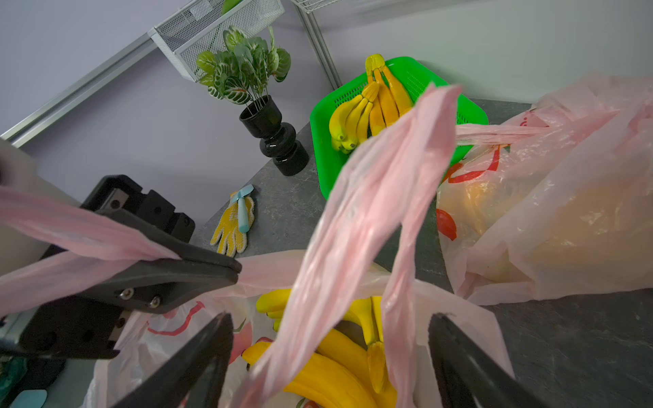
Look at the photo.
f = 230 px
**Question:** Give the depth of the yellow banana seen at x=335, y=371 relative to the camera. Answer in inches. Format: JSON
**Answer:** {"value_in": 9.7}

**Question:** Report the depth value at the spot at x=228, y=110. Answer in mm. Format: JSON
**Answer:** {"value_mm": 653}

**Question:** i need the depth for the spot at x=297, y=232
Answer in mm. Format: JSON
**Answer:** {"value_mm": 494}

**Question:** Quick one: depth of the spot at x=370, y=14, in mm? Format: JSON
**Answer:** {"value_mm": 562}

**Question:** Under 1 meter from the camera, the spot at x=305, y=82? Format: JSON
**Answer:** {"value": true}

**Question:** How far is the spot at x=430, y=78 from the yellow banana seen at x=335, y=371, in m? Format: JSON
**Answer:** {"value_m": 0.464}

